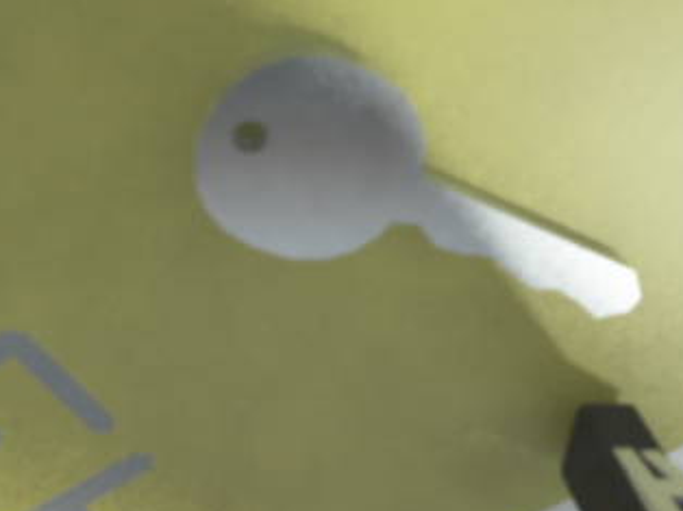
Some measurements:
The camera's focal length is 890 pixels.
Q: how far are the fingertips from the key? (Unit: mm) Format: JSON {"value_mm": 45}
